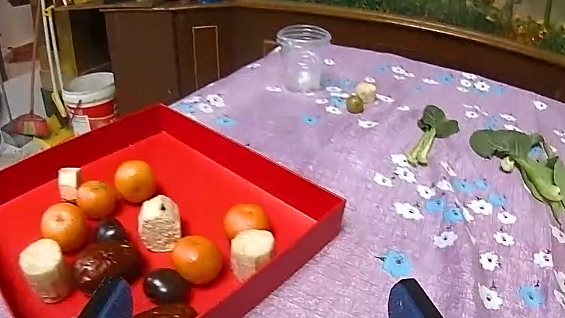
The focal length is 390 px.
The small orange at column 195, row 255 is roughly 3.4cm across.
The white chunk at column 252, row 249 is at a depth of 24.9cm.
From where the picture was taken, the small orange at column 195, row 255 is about 24.8cm away.
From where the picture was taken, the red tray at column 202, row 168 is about 37.4cm away.
